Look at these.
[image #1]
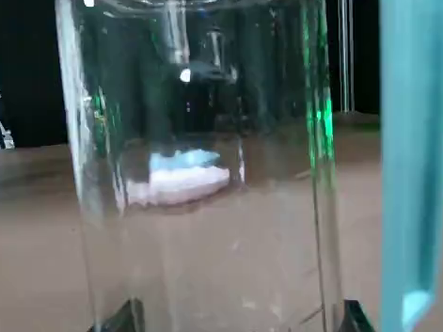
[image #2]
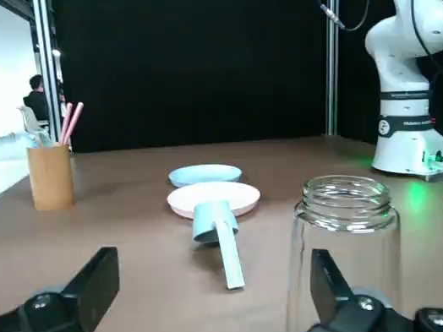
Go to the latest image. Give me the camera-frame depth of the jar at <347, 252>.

Approximately 196 mm.

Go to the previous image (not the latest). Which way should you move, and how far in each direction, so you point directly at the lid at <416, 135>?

The move is 49 mm to the right and 72 mm up.

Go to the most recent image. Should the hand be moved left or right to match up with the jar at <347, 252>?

Confirmed: right.

